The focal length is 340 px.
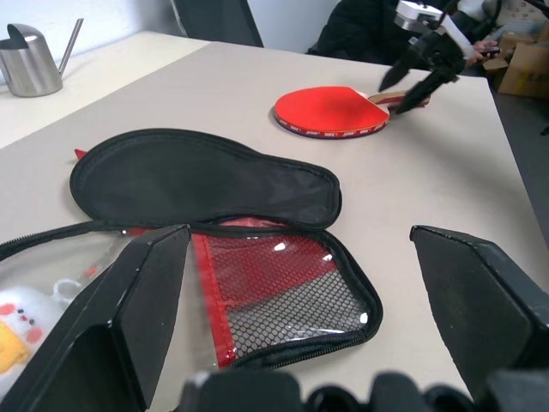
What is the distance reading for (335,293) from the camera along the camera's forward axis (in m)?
0.245

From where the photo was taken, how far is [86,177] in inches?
13.34

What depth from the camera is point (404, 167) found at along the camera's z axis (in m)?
0.395

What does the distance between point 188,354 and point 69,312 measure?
0.173 metres

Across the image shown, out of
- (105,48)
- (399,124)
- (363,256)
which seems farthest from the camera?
(105,48)

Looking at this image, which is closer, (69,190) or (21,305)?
(21,305)

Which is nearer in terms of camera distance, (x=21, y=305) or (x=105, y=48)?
(x=21, y=305)

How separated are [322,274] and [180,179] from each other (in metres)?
0.178

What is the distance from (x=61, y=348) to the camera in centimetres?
5.5

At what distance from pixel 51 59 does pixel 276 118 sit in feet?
1.321

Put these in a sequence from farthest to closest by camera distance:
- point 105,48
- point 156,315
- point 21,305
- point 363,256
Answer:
1. point 105,48
2. point 363,256
3. point 21,305
4. point 156,315

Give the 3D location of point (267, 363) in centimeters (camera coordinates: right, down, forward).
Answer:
(-0.4, 8.8, 19.1)

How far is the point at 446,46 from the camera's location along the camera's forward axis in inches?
16.47

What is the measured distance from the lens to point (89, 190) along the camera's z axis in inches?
12.71

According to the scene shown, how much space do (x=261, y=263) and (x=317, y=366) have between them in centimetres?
8.3

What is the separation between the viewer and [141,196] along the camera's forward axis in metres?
0.321

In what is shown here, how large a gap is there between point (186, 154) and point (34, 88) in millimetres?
363

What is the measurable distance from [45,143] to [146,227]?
0.252m

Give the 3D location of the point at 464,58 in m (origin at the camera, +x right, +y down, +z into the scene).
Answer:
(0.237, -0.186, 0.416)

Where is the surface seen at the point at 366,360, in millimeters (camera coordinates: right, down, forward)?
(59, 97, 215)

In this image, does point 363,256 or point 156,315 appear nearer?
point 156,315

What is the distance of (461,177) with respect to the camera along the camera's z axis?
1.245 feet

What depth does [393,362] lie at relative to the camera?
0.703 ft
